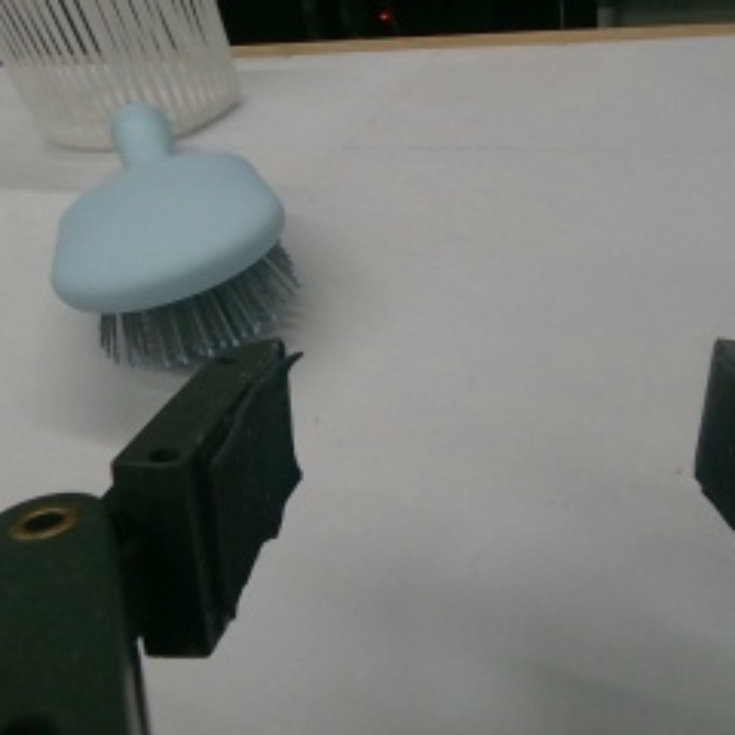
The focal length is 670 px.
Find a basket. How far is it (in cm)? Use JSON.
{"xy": [93, 53], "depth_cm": 33.0}
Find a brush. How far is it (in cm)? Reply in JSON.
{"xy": [169, 261], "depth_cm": 18.0}
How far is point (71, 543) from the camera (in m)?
0.063
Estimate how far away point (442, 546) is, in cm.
15.3
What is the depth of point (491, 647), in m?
0.134
